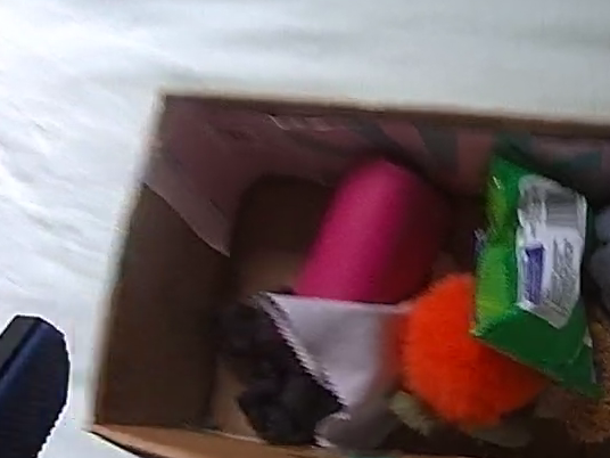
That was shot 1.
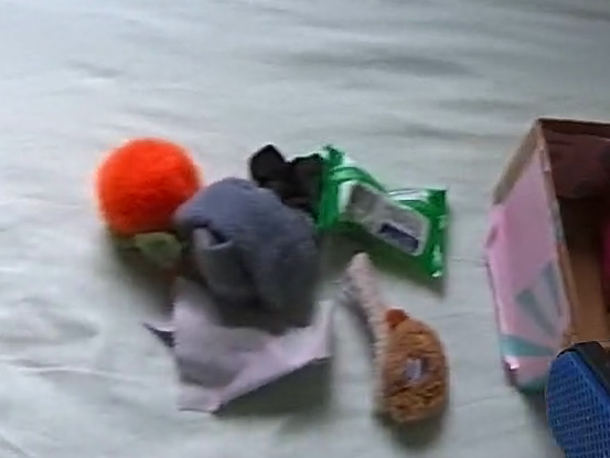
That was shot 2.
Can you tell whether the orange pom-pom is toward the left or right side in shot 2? left
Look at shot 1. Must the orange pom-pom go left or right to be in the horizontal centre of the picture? left
